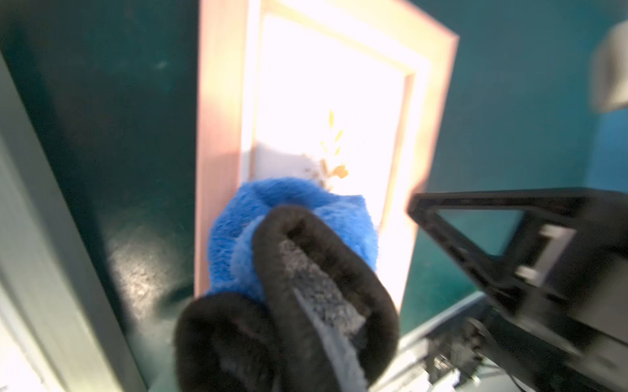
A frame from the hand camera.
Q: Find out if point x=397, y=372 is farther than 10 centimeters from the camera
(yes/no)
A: Yes
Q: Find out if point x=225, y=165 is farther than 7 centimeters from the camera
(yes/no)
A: Yes
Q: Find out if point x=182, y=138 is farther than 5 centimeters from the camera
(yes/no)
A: Yes
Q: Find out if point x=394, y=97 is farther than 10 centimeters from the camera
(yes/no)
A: Yes
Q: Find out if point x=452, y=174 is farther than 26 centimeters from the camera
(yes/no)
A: No
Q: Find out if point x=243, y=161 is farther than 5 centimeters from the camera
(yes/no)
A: Yes
